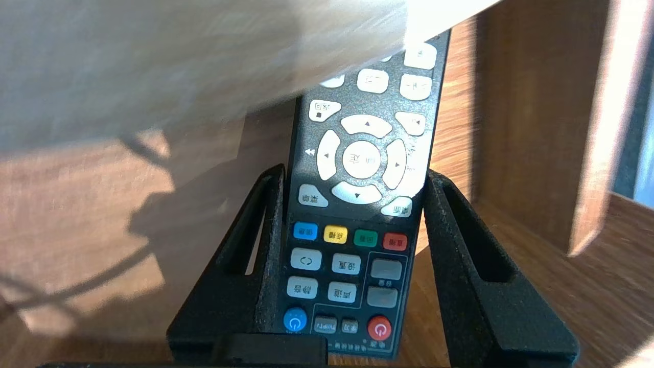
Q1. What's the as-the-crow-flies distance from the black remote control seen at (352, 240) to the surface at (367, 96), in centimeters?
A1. Somewhere around 4.7 cm.

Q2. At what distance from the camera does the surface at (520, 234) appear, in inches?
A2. It's 6.9 in away.

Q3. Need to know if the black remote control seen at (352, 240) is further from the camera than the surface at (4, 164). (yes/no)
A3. No

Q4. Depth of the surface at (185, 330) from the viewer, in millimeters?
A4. Looks like 60 mm.

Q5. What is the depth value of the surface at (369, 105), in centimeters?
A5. About 10.4 cm from the camera.

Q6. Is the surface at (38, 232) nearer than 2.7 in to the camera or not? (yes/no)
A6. No

